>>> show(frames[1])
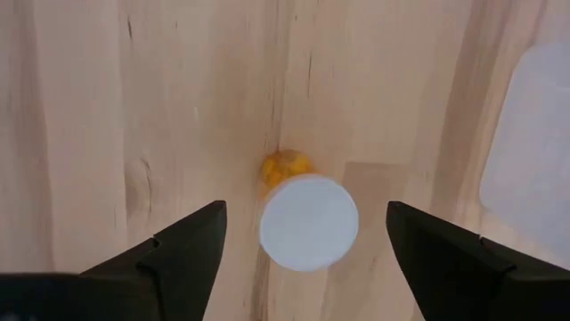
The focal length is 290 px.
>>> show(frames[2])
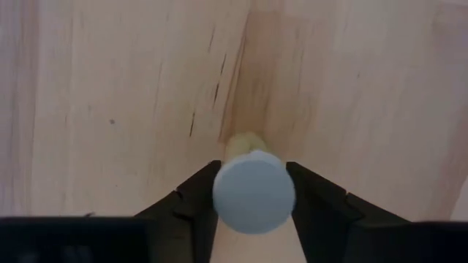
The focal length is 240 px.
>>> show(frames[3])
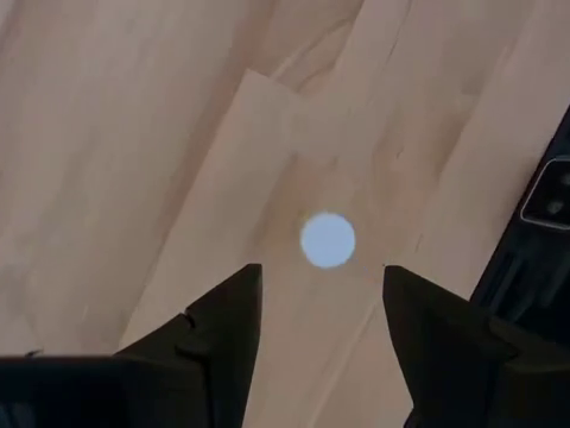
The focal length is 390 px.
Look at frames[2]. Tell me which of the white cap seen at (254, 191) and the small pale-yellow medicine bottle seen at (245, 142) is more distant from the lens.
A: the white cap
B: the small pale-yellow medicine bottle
B: the small pale-yellow medicine bottle

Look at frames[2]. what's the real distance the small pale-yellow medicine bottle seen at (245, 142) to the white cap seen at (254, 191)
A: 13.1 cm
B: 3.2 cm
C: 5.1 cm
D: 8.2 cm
C: 5.1 cm

